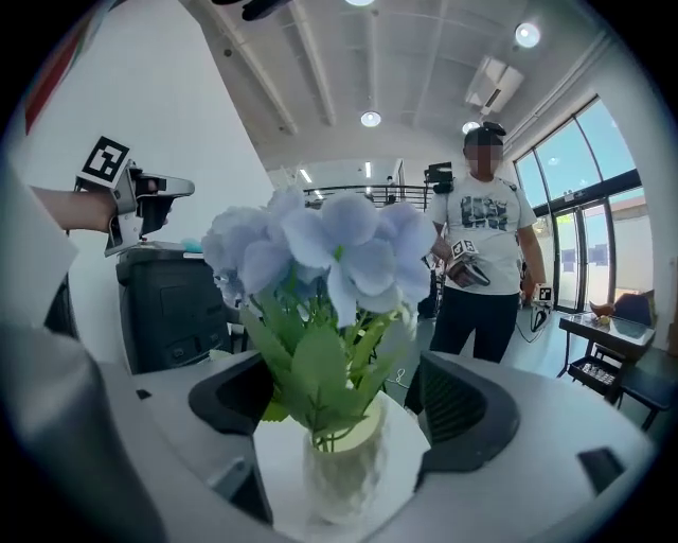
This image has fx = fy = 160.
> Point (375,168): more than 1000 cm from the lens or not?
no
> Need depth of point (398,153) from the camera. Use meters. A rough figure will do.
4.58 m
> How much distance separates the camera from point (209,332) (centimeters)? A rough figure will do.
74 cm
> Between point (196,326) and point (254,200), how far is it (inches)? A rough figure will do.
77 in
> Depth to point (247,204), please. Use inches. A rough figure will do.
73 in
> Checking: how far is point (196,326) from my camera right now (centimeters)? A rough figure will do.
65 cm
